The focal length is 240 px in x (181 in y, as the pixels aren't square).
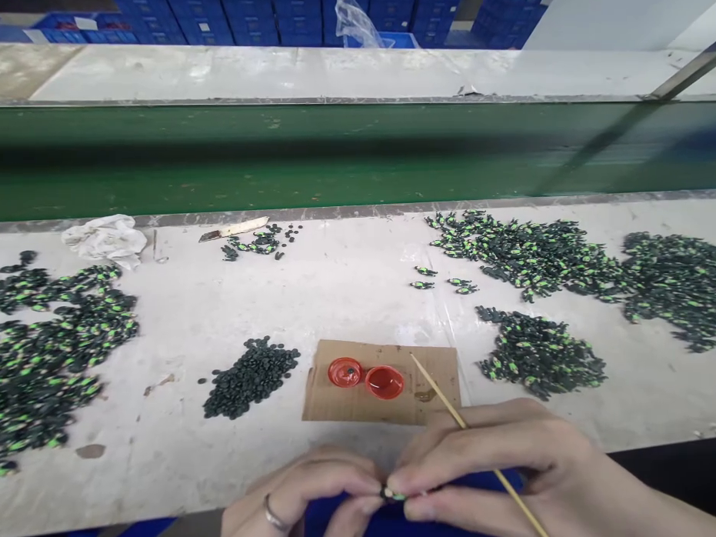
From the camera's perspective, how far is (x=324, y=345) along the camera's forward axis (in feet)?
0.92

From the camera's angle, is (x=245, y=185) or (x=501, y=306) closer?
(x=501, y=306)

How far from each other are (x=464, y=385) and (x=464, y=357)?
0.127ft

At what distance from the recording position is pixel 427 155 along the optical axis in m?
0.49

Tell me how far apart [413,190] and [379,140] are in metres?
0.19

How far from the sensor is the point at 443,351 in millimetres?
290

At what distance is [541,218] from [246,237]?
469mm

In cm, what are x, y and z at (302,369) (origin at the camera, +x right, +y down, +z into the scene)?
(-6.5, 15.1, 26.7)

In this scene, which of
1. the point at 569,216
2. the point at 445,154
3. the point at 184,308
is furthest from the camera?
the point at 445,154

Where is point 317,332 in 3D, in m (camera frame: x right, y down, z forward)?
(-0.051, 0.103, 0.288)

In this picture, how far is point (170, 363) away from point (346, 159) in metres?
0.51

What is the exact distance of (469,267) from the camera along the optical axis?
1.162 feet

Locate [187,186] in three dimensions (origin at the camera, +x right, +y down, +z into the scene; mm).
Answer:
(-294, -186, 390)

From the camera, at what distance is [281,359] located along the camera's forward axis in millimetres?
265

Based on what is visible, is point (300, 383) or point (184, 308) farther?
point (184, 308)

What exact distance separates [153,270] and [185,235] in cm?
7.6

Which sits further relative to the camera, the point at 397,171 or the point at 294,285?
the point at 397,171

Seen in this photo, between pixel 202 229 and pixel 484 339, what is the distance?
43.2 cm

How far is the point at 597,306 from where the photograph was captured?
0.34 m

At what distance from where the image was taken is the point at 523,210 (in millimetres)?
417

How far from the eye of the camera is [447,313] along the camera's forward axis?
1.041 feet

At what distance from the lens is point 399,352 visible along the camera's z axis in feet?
0.93

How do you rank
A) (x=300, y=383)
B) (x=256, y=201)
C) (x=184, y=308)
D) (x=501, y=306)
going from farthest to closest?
(x=256, y=201) > (x=501, y=306) > (x=184, y=308) > (x=300, y=383)
